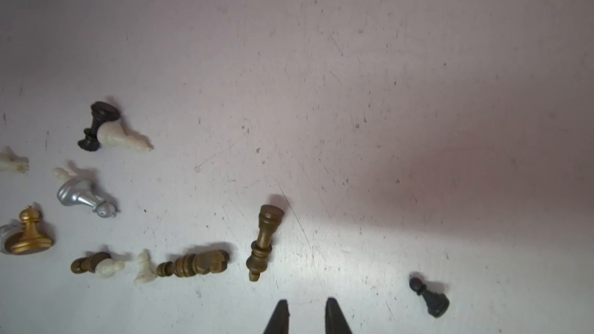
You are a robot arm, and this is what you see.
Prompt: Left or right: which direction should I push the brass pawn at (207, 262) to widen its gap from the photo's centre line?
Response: left

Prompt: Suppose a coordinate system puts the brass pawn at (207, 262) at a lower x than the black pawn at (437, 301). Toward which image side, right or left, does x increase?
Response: right

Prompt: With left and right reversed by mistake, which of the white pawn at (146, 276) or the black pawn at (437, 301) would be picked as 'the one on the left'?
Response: the black pawn

